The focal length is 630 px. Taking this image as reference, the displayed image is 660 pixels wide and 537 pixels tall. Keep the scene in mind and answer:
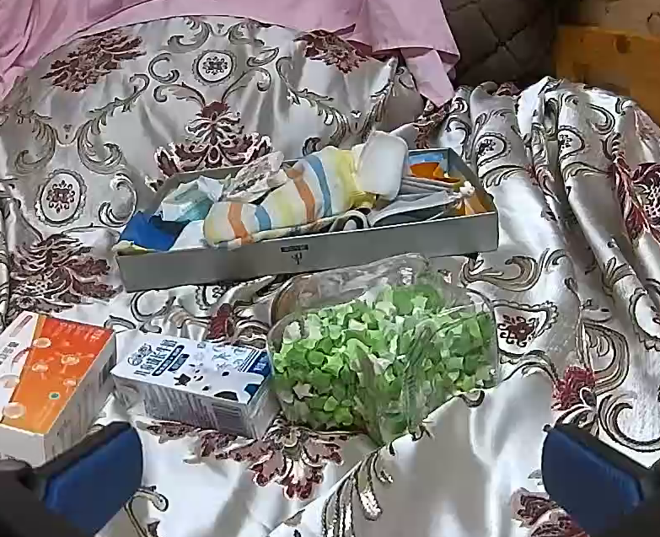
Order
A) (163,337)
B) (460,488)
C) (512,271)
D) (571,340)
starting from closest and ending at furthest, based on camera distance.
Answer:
(460,488)
(571,340)
(163,337)
(512,271)

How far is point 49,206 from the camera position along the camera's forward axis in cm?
70.0

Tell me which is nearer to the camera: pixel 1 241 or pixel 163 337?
pixel 163 337

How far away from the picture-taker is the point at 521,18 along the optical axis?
87.8 centimetres

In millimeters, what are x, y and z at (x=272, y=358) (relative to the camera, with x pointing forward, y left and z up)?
(392, 36, -57)

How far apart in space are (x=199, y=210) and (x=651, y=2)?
62.8 cm

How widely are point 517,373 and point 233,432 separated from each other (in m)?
0.181

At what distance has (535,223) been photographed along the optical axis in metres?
0.552

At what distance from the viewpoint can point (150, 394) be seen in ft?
1.320

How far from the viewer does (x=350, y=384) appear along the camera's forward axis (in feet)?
1.232

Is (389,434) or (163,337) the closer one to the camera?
(389,434)

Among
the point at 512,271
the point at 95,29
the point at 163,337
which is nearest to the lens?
the point at 163,337

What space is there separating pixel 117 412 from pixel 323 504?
0.584 feet

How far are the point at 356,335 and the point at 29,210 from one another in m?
0.501

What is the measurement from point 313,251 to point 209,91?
1.263 feet

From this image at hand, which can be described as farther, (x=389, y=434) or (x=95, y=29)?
(x=95, y=29)

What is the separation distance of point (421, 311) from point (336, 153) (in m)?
0.242

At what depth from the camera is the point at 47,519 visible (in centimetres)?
7.2

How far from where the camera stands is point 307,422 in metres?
0.393

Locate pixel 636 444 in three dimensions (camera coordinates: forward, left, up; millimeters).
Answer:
(315, -174, -100)

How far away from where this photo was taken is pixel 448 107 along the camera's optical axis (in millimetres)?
920

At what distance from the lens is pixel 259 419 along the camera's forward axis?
0.383 meters

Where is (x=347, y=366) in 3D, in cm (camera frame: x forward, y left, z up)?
(37.1, -1.0, -5.8)
